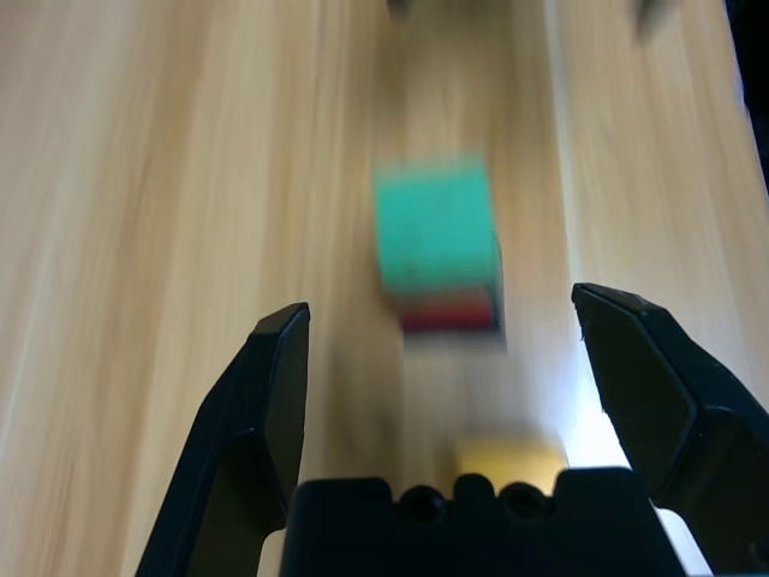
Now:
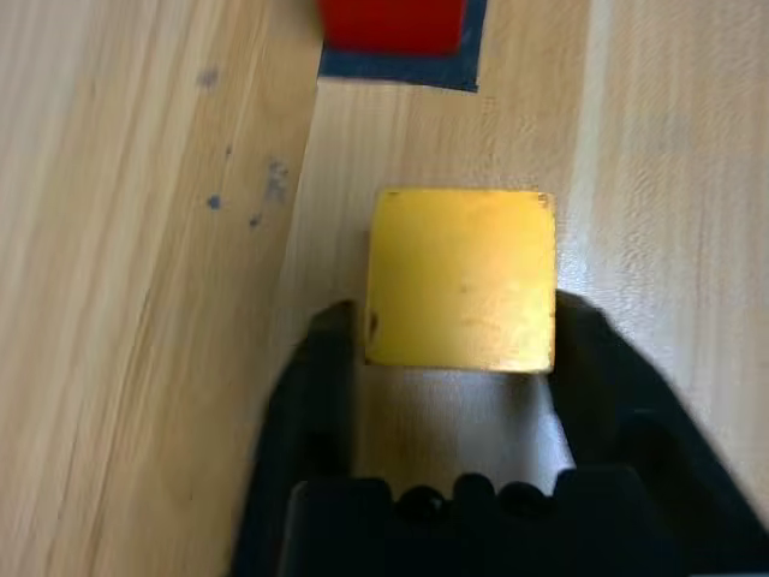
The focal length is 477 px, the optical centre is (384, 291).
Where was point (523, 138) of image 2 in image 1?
[528, 368]
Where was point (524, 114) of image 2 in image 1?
[526, 351]
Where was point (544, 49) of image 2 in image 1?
[530, 304]
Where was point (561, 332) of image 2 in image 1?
on the gripper
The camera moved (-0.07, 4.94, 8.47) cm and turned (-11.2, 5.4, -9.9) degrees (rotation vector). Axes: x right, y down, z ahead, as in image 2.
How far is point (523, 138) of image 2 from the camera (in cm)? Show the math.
In image 1: (528, 368)
Lens distortion: small
With the camera's turn undone = (528, 368) rotated by (11.2, -5.4, 9.9) degrees = (472, 293)
Shift in y = 293 - 138 = 155 px
Pixels from centre = 293 - 291 = 2 px
Depth = (focal length × move down - pixels from centre × move ahead) / shift = (477 × 4.94 - 2 × 8.47) / 155 = (2356.38 - 16.94) / 155 = 2339.44 / 155 = 15.1 cm
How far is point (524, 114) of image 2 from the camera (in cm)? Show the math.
In image 1: (526, 351)
Lens distortion: small
With the camera's turn undone = (526, 351) rotated by (11.2, -5.4, 9.9) degrees = (473, 276)
Shift in y = 276 - 114 = 162 px
Pixels from centre = 276 - 291 = -15 px
Depth = (focal length × move down - pixels from centre × move ahead) / shift = (477 × 4.94 - (-15) × 8.47) / 162 = (2356.38 - (-127.05)) / 162 = 2483.43 / 162 = 15.3 cm
